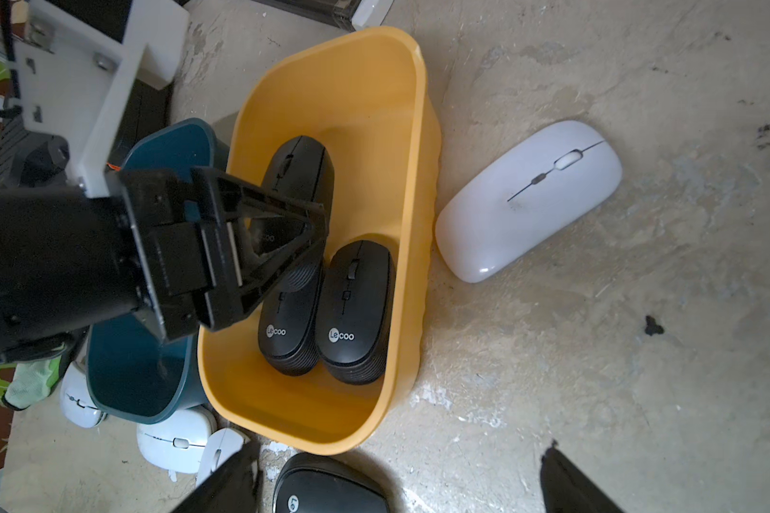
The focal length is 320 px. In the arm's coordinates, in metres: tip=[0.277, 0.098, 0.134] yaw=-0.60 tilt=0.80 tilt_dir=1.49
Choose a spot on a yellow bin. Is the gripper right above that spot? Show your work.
Yellow bin: at (345, 94)
Spot straight below the gripper: (484, 409)
Offset right in the picture: about -0.090 m
Offset up in the picture: about 0.224 m
Picture right, in the arm's axes = (cos(yaw), sin(yaw)) = (cos(-0.60), sin(-0.60)) = (0.825, -0.565)
Picture up, in the arm's axes = (-sin(yaw), cos(yaw)) = (0.565, 0.825)
Move = offset right * picture right + offset up * picture up = -0.090 * (0.825, -0.565) + 0.224 * (0.565, 0.825) = (0.052, 0.236) m
Target = tip + move = (0.277, 0.098) + (0.052, 0.236) = (0.329, 0.334) m
Length of the move = sqrt(0.052^2 + 0.236^2) = 0.242 m
Lined up (within 0.02 m)? 0.242 >= 0.02, so no
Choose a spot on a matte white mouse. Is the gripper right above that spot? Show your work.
Matte white mouse: at (558, 173)
Spot straight below the gripper: (484, 409)
Offset right in the picture: about 0.055 m
Offset up in the picture: about 0.126 m
Picture right, in the arm's axes = (cos(yaw), sin(yaw)) = (cos(-0.60), sin(-0.60)) = (0.825, -0.565)
Picture up, in the arm's axes = (-sin(yaw), cos(yaw)) = (0.565, 0.825)
Move = offset right * picture right + offset up * picture up = 0.055 * (0.825, -0.565) + 0.126 * (0.565, 0.825) = (0.117, 0.073) m
Target = tip + move = (0.277, 0.098) + (0.117, 0.073) = (0.394, 0.171) m
Length of the move = sqrt(0.117^2 + 0.073^2) = 0.138 m
Lined up (within 0.02 m)? 0.138 >= 0.02, so no
